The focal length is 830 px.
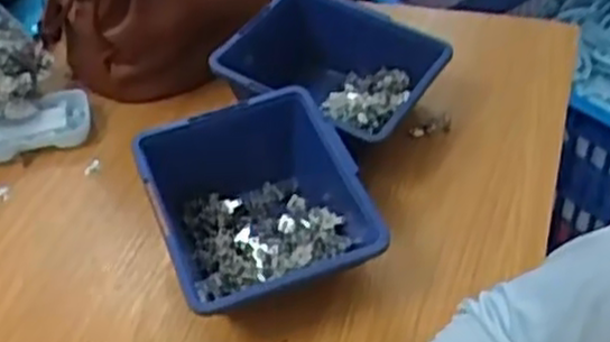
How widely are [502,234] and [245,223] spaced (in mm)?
164

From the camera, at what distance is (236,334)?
1.608 ft

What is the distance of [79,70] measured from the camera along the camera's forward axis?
0.660m

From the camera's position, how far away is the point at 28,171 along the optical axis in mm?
606

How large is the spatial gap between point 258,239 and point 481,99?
211 mm

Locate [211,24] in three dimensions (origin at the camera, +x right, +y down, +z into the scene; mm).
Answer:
(-73, -115, 650)

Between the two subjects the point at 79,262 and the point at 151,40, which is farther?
the point at 151,40

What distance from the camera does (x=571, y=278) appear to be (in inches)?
13.76

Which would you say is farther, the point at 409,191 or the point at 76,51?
the point at 76,51

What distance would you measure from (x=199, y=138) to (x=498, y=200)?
7.87 inches

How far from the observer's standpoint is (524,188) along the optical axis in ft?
1.822

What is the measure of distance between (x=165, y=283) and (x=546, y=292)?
0.814 feet

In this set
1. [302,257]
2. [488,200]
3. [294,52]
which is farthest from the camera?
[294,52]

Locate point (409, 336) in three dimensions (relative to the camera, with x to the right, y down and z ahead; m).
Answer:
(0.060, 0.096, 0.482)

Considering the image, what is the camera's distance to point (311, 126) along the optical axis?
0.544 m

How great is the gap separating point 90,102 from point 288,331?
10.68 inches

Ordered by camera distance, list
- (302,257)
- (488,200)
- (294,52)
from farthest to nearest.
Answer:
1. (294,52)
2. (488,200)
3. (302,257)

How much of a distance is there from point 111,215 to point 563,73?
352mm

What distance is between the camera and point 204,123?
21.16 inches

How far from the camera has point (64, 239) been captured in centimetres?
55.6

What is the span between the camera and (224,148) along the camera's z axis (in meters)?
0.548

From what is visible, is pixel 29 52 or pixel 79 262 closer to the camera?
pixel 79 262

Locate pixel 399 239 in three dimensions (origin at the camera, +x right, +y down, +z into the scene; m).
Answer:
(0.060, 0.044, 0.533)
